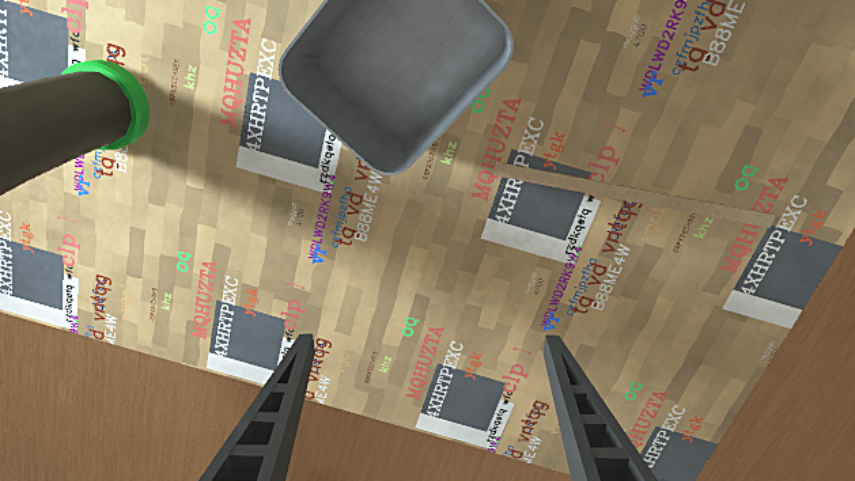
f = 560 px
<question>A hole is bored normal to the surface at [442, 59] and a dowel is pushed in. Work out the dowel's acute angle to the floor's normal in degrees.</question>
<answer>0</answer>
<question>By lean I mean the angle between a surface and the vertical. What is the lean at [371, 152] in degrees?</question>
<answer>0</answer>
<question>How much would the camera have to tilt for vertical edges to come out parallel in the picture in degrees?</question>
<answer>66</answer>
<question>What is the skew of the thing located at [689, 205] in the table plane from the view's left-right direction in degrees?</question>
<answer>10</answer>
